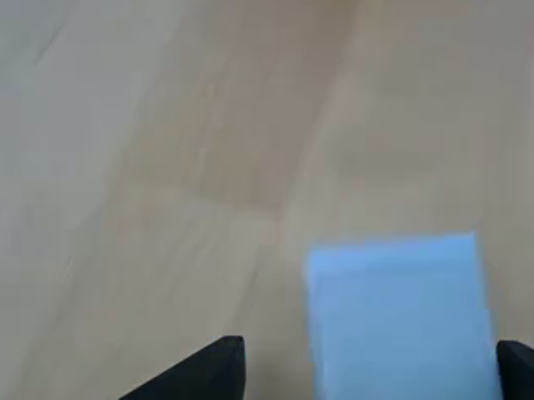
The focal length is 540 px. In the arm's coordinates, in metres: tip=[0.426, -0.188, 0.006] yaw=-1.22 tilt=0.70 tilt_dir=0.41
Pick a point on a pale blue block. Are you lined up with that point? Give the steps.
Pale blue block: pixel (409, 377)
Spot straight below the gripper: (366, 361)
Error right in the image: about 0.008 m
Error up in the image: about -0.005 m
Image right, in the arm's axes = (cos(yaw), sin(yaw)) = (cos(-1.22), sin(-1.22)) = (0.344, -0.939)
Image up, in the arm's axes = (-sin(yaw), cos(yaw)) = (0.939, 0.344)
Move = error right * image right + error up * image up = 0.008 * (0.344, -0.939) + (-0.005) * (0.939, 0.344) = (-0.002, -0.009) m
Goal = tip + move = (0.426, -0.188) + (-0.002, -0.009) = (0.424, -0.197) m
Length of the move = sqrt((-0.002)^2 + (-0.009)^2) = 0.009 m
Lined up (within 0.02 m)? 0.009 < 0.02, so yes
